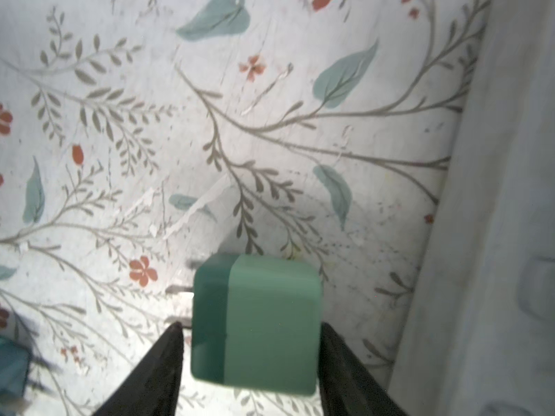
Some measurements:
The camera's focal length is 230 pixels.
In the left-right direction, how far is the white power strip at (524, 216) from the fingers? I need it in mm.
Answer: right: 79
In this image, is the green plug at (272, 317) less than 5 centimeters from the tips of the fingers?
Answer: yes
